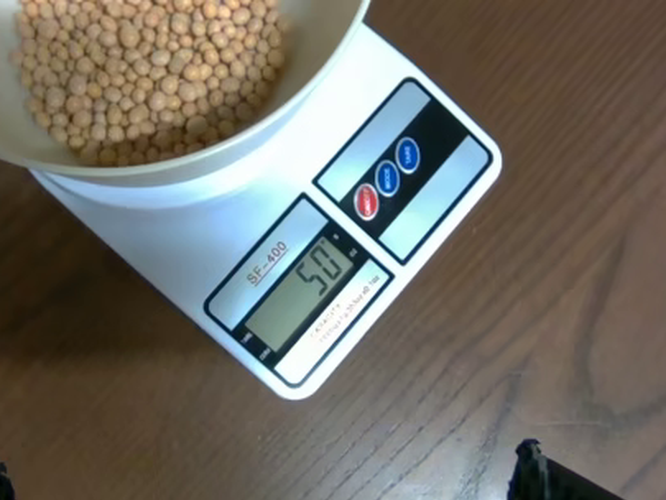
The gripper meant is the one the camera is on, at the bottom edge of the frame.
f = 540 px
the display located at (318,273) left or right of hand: Right
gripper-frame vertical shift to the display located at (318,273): 24 millimeters down
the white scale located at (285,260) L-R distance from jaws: 10 millimeters right
